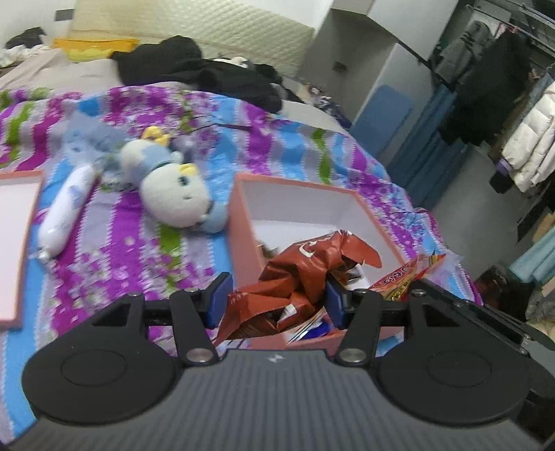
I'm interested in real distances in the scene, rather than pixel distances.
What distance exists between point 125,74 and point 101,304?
2.780 feet

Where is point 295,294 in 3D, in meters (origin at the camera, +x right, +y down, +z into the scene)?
(0.010, 0.041, 0.136)

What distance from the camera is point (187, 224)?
456mm

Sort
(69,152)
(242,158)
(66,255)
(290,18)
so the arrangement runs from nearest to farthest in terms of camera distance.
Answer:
(66,255) → (69,152) → (242,158) → (290,18)

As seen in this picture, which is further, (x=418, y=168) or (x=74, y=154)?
(x=418, y=168)

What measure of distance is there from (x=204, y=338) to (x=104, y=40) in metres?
1.992

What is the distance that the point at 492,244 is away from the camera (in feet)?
5.333

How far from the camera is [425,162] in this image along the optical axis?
2.111 m

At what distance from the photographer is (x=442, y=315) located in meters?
0.077

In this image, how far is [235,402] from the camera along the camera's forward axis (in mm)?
44

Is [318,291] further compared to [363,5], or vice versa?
[363,5]

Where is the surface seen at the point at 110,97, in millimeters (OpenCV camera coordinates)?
(-434, -314, 521)

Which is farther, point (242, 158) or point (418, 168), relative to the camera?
point (418, 168)

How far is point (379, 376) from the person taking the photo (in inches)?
1.96

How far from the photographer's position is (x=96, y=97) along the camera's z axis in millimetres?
499

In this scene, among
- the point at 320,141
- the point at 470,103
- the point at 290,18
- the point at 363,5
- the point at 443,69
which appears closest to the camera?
the point at 320,141

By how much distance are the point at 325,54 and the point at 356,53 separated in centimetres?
27.7

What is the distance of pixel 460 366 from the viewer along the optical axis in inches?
1.79

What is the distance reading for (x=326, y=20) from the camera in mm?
1619

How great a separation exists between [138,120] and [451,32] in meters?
2.450

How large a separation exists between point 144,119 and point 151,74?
32.0cm

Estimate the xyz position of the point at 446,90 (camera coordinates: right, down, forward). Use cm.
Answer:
(153.6, -115.5, 176.2)

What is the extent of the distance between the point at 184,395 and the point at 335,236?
121mm
